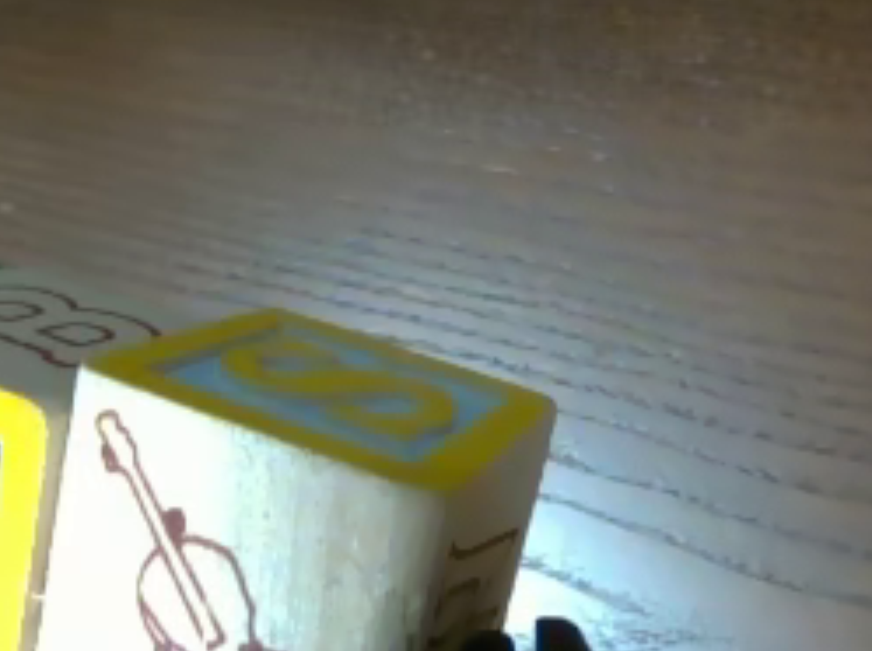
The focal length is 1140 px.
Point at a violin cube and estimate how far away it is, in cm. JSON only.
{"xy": [257, 607], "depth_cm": 8.0}
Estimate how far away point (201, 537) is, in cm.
8.2
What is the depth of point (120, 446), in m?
0.08
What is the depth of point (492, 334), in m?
0.22
